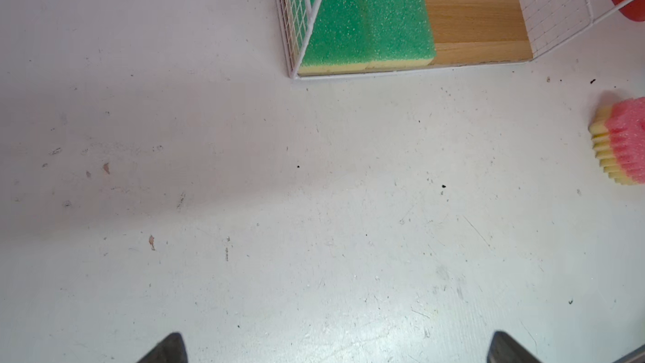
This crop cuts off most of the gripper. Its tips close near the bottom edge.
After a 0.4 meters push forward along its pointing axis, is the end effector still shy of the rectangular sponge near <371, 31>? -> No
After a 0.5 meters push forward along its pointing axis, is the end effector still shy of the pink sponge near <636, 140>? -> No
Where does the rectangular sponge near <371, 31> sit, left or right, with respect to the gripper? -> Right
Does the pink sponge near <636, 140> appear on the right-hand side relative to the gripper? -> Yes
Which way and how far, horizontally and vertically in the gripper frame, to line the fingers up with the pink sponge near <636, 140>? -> Right: 0.353 meters, down: 0.038 meters
